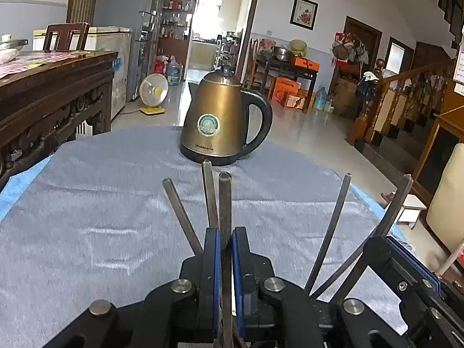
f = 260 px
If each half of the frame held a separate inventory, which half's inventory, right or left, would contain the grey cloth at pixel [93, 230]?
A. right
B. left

B. left

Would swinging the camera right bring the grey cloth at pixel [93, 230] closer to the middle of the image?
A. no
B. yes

A. no

